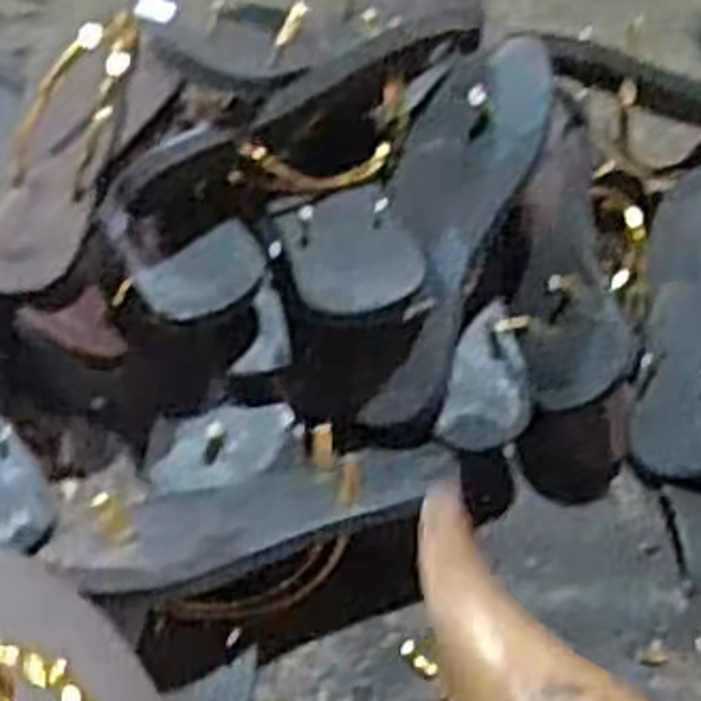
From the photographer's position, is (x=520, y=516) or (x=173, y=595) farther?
(x=520, y=516)

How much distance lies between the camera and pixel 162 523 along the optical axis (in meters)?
0.692

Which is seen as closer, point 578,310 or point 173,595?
point 173,595

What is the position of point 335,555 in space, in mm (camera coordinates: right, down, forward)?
(-8, 114, 697)

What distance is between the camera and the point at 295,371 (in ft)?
2.456

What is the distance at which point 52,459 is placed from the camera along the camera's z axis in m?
0.802

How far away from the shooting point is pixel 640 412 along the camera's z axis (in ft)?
2.609

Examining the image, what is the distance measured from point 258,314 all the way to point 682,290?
0.273m

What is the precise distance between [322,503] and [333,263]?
0.135 m

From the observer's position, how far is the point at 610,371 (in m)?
0.737

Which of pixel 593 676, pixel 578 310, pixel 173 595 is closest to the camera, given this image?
pixel 593 676

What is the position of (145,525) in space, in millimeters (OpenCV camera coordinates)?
(-113, 97, 693)

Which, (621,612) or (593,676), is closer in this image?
(593,676)

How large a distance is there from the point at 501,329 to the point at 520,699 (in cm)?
33.2

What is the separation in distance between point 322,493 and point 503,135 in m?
0.233

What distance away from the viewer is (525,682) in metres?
0.474

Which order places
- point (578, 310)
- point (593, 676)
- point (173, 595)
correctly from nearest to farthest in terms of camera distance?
point (593, 676) < point (173, 595) < point (578, 310)

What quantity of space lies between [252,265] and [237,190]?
0.211ft

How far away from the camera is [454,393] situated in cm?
75.0

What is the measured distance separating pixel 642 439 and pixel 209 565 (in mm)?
290

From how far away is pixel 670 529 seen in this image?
76.6 cm

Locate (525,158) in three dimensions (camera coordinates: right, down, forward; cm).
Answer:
(10.0, -10.9, 73.8)

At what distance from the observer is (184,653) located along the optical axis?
673 millimetres
